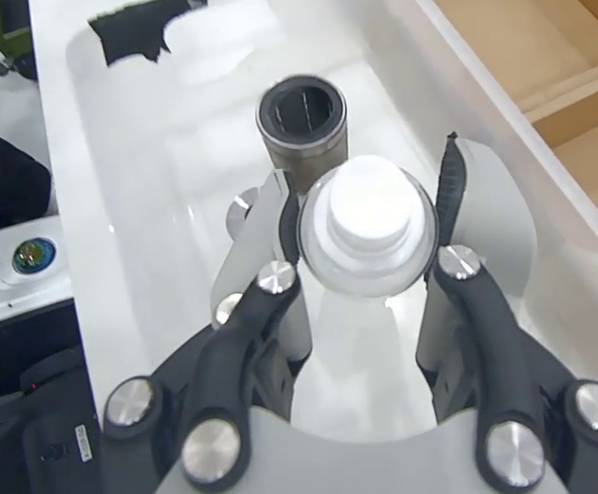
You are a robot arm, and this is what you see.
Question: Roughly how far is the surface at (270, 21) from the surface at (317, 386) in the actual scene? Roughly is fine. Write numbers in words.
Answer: twenty-two centimetres

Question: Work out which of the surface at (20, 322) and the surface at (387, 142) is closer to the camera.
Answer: the surface at (387, 142)

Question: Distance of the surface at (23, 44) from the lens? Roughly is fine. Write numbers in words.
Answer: one hundred centimetres

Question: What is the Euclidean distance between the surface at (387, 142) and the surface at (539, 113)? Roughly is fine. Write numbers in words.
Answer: eleven centimetres

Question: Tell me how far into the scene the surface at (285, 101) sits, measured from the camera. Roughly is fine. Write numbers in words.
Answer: twenty-three centimetres

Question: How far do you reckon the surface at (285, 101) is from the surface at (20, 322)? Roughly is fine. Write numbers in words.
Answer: forty-nine centimetres

